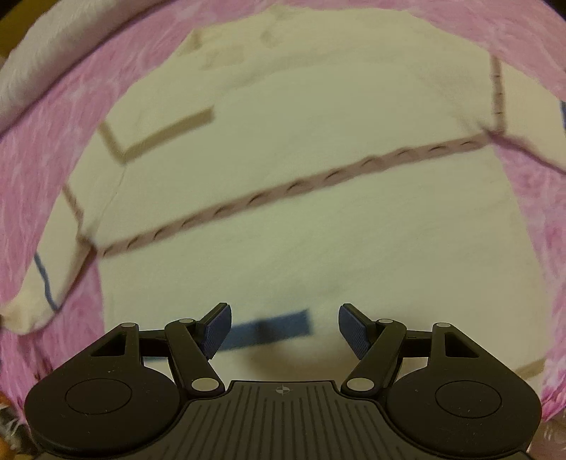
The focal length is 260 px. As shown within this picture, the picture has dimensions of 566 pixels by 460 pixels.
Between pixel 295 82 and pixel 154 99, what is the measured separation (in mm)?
187

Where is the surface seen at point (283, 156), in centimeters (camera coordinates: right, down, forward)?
(0.1, -8.5, 23.7)

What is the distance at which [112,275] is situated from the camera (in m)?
0.253

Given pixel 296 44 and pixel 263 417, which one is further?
pixel 296 44

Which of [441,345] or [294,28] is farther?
[294,28]

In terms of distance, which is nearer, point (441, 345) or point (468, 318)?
point (441, 345)

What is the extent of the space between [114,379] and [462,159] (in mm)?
292

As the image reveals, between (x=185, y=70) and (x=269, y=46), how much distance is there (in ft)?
0.384

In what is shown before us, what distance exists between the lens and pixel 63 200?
304 millimetres

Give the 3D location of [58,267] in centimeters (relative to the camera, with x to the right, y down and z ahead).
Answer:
(-33.0, 3.0, 28.6)

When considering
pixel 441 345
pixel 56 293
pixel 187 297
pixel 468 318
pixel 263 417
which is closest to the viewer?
pixel 263 417

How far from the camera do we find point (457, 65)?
0.715 ft

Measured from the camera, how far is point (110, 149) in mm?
283

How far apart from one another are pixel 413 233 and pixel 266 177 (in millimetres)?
139

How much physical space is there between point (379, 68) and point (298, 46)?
0.340 ft

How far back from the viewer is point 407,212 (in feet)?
0.679

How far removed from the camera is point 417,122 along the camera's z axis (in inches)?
8.66

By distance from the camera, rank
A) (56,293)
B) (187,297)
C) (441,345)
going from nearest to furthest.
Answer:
(441,345)
(187,297)
(56,293)

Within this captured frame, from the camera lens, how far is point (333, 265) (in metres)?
0.213

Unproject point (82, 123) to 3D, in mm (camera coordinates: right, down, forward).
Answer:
(-349, -216, 326)

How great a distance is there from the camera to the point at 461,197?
0.200 m

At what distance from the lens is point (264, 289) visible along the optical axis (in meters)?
0.221

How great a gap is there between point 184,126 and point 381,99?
21.8cm
